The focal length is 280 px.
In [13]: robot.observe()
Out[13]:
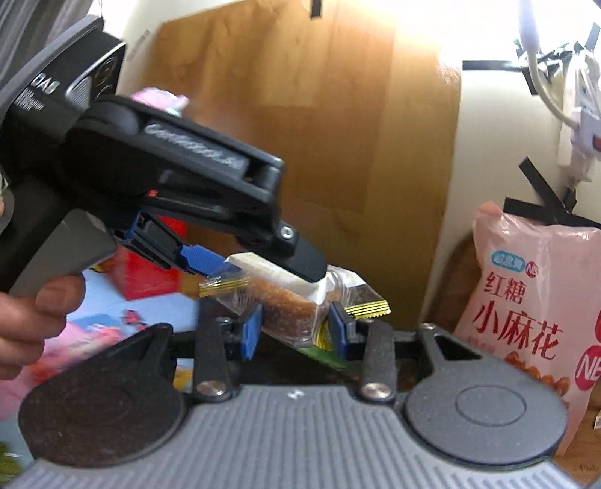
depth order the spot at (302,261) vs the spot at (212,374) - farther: The spot at (302,261)
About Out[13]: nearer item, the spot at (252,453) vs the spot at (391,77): The spot at (252,453)
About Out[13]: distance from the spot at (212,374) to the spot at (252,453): 28 millimeters
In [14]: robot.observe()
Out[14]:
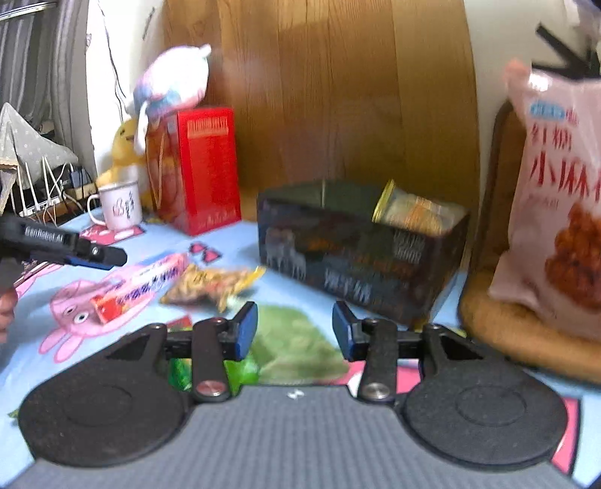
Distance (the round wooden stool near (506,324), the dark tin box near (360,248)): 147 millimeters
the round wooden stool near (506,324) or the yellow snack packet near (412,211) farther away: The yellow snack packet
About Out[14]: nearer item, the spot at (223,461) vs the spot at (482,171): The spot at (223,461)
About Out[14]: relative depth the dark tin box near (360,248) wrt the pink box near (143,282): -35 millimeters
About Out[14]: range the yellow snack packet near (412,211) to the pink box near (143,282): 295 millimeters
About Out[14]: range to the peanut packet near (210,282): 246 millimeters
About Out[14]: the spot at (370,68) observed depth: 282 millimeters
